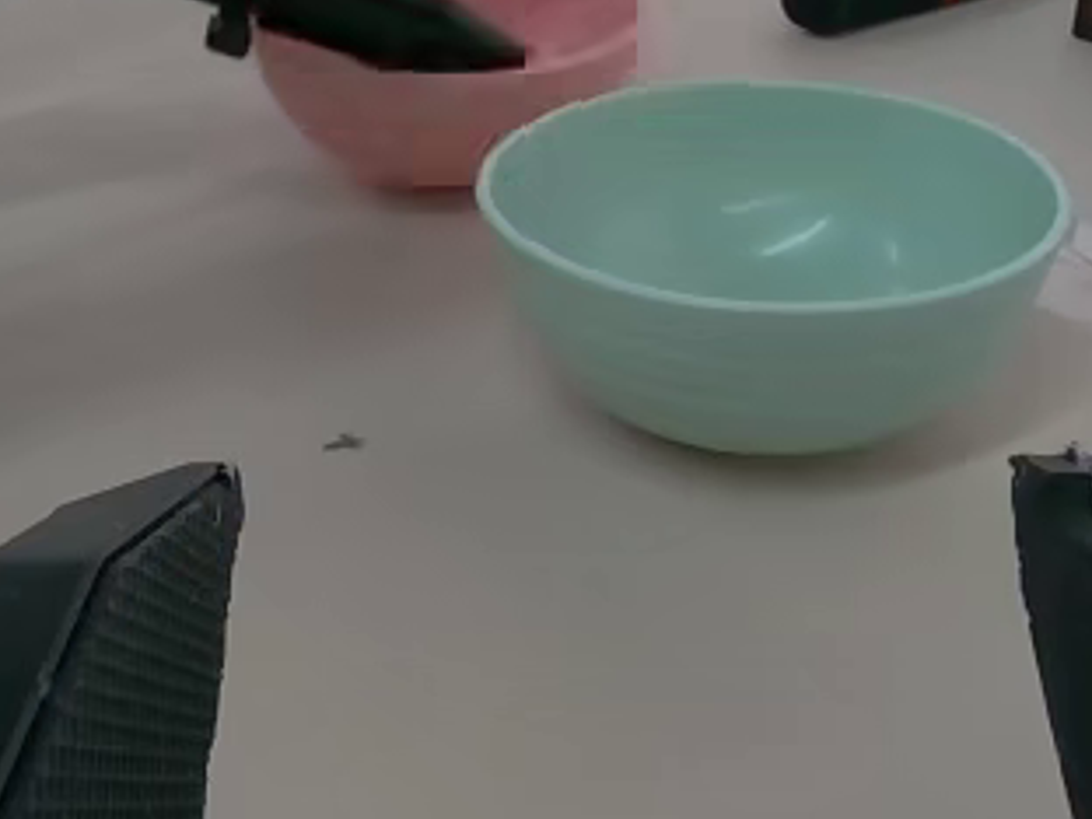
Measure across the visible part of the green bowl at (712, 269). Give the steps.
Actual size ≈ 10.7 cm
Endpoints: (512, 269), (1044, 269)
Size in the image = 1044 - 512 = 532 px
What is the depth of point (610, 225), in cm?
35.2
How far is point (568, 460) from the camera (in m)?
0.311
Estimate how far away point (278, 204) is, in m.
0.438
